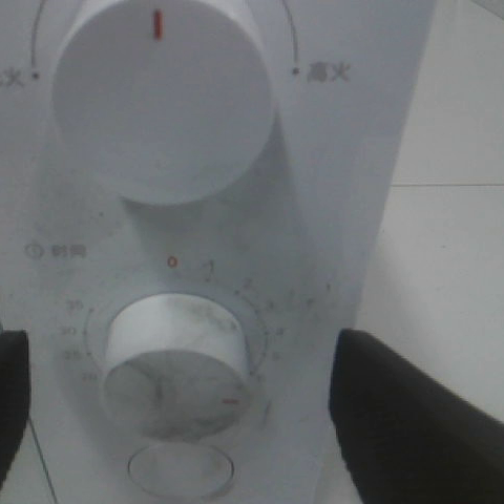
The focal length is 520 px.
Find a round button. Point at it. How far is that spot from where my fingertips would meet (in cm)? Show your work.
Where the fingertips would meet: at (183, 368), depth ≈ 12.0 cm
Round button: at (176, 469), depth ≈ 17.8 cm
Forward = object depth − fingertip depth = 17.8 − 12.0 = 5.8 cm
Right of the fingertips ≈ -0.2 cm
Down from the fingertips ≈ 4.9 cm
Total distance = √(forward² + right² + down²) = √(5.8² + (-0.2)² + 4.9²) = 7.6 cm
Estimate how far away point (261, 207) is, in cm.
11.5
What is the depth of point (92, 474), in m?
0.18
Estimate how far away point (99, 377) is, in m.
0.15
